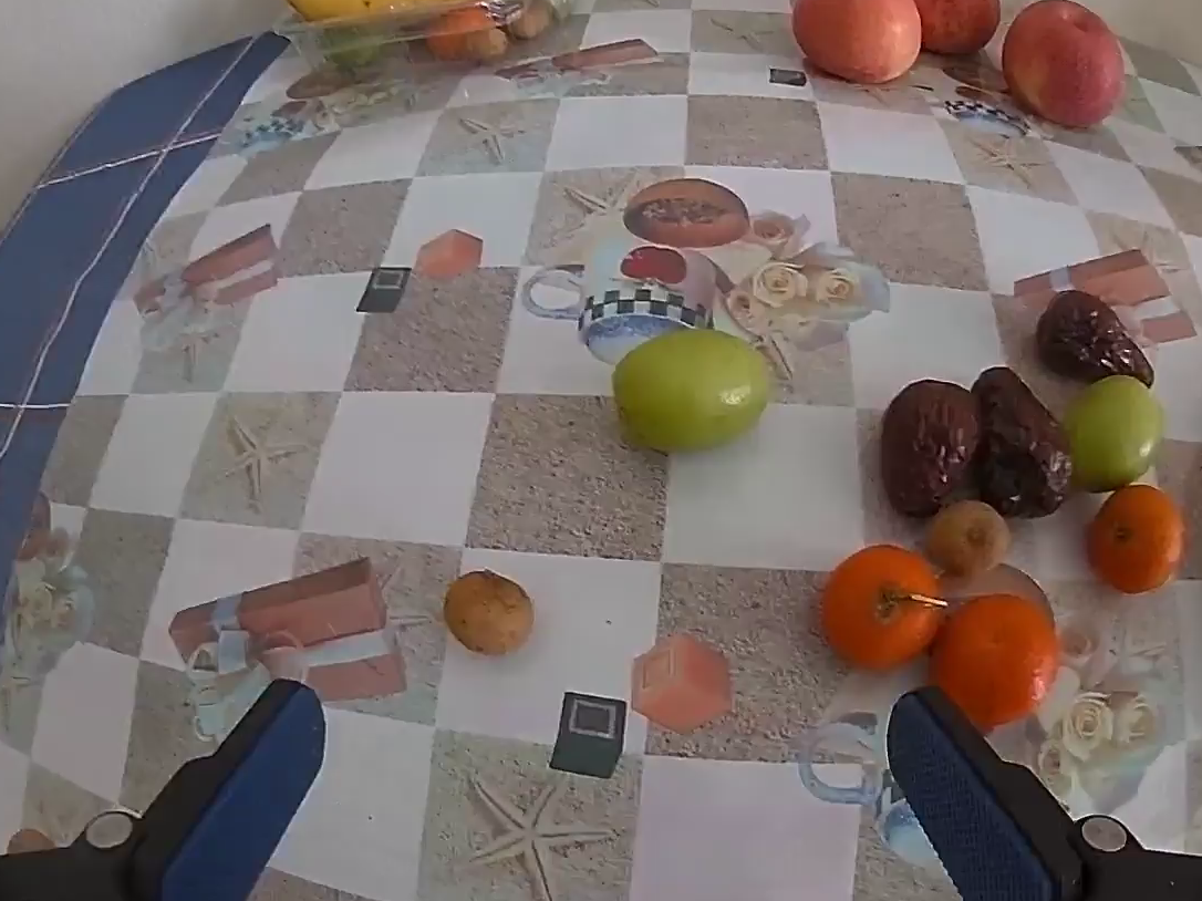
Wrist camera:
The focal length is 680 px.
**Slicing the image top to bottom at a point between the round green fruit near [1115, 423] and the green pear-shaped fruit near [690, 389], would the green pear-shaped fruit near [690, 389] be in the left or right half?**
left

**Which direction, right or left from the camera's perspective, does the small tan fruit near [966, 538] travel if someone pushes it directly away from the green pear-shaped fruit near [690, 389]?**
right

